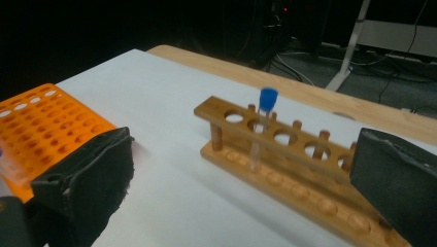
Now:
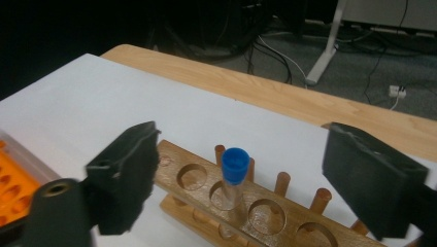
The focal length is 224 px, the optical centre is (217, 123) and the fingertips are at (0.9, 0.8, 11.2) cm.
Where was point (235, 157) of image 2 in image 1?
[269, 92]
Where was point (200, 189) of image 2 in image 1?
[239, 122]
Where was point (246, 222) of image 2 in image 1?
[271, 139]
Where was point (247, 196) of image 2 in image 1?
[272, 126]
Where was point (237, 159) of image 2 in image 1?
[271, 94]
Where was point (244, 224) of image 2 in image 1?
[270, 140]
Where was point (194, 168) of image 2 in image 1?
[234, 112]
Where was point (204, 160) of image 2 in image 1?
[242, 108]
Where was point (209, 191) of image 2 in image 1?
[246, 123]
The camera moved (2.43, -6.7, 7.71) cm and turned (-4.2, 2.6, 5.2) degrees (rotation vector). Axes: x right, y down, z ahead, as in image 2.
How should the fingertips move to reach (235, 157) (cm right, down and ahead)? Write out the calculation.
Same point in image 1: (269, 92)
Lens distortion: small
Without the rotation = (269, 92) rotated by (4.2, -2.6, -5.2) degrees = (255, 71)
Disparity in y = 71 - 157 = -86 px
Pixels from centre = 71 - 123 = -52 px
Depth = (focal length * move down - pixels from centre * move ahead) / disparity = (224 * (-6.7) - (-52) * 7.71) / (-86) = (-1500.8 - (-400.92)) / (-86) = -1099.88 / (-86) = 12.8 cm
Right of the camera = (x - centre x) * depth / focal length = (235 - 217) * 12.8 / 224 = 1.0 cm
Down from the camera = (y - centre y) * depth / focal length = (157 - 123) * 12.8 / 224 = 1.9 cm
From the fingertips = (right, down, depth) - fingertips = (1.0, 1.9, 12.8) - (0.9, 0.8, 11.2) = (0.1, 1.1, 1.6) cm
Between the fingers? maybe
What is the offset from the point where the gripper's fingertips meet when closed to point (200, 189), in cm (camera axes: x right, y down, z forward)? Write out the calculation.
Same point in image 1: (239, 122)
Lens distortion: small
Without the rotation = (239, 122) rotated by (4.2, -2.6, -5.2) degrees = (228, 104)
Disparity in y = 104 - 189 = -85 px
Pixels from centre = 104 - 123 = -19 px
Depth = (focal length * move down - pixels from centre * move ahead) / disparity = (224 * (-6.7) - (-19) * 7.71) / (-85) = (-1500.8 - (-146.49)) / (-85) = -1354.31 / (-85) = 15.9 cm
Right of the camera = (x - centre x) * depth / focal length = (200 - 217) * 15.9 / 224 = -1.2 cm
Down from the camera = (y - centre y) * depth / focal length = (189 - 123) * 15.9 / 224 = 4.7 cm
From the fingertips = (right, down, depth) - fingertips = (-1.2, 4.7, 15.9) - (0.9, 0.8, 11.2) = (-2.1, 3.9, 4.7) cm
Between the fingers? no
